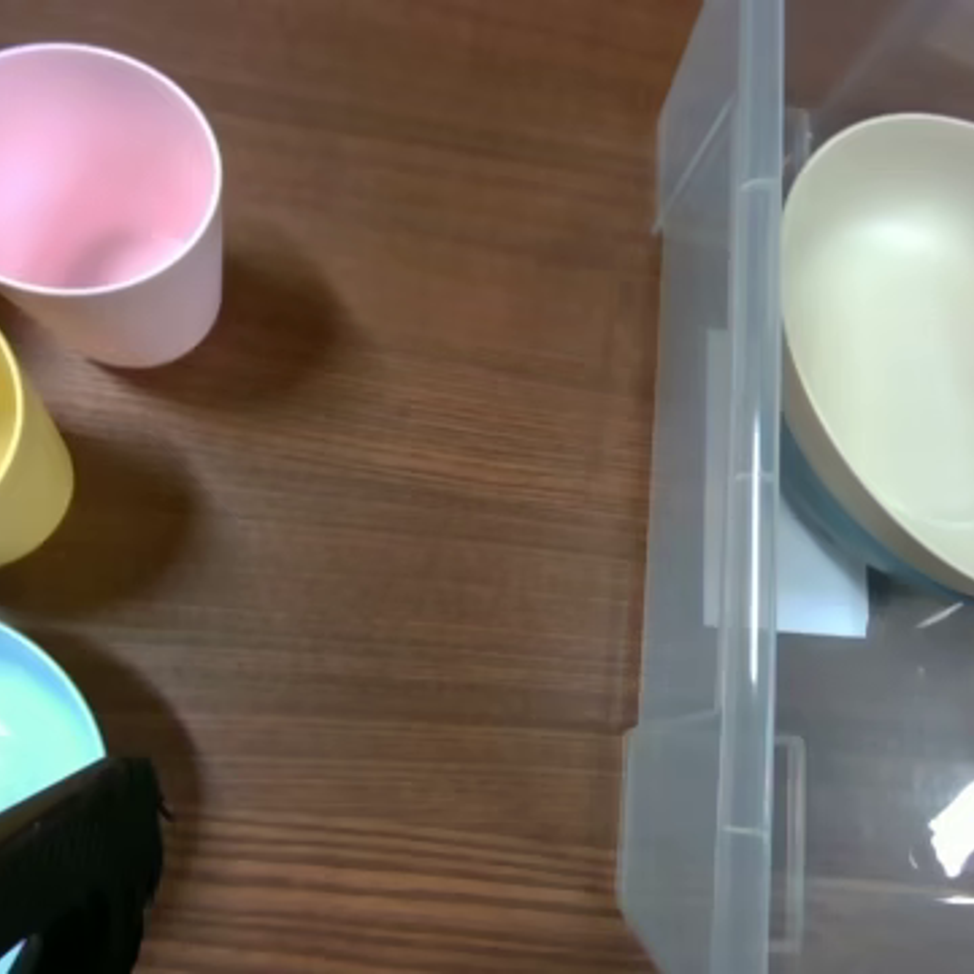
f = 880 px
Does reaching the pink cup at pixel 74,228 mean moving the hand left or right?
left
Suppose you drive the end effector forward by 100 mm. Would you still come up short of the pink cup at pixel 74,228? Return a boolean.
true
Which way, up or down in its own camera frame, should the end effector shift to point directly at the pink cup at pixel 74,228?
up
